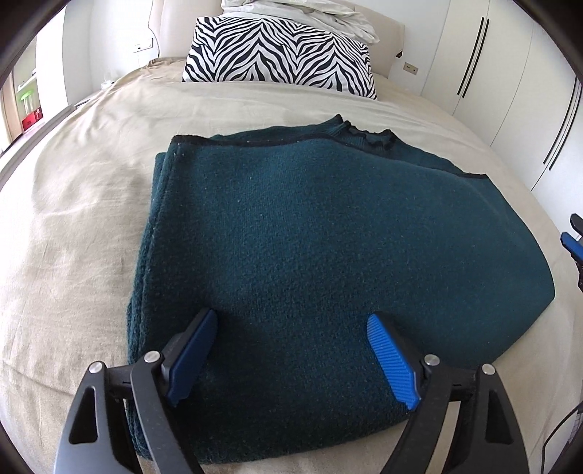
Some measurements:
How far does the camera sit from point (194, 193)? [cm] Answer: Its depth is about 14.7 centimetres.
How far does the camera sit from point (213, 111)? [cm] Answer: Its depth is about 27.4 centimetres.
How far does the camera sit from point (280, 146)? [cm] Answer: Its depth is about 18.8 centimetres.
How far does the camera sit from point (243, 185)? [cm] Answer: Its depth is about 15.6 centimetres.
How far does the camera sit from point (270, 404)? [cm] Answer: Its depth is about 8.6 centimetres.
How far does the camera sit from point (246, 408)? [cm] Answer: Its depth is about 8.4 centimetres.
Estimate depth: point (251, 418). [cm] Answer: Its depth is about 8.1 centimetres.
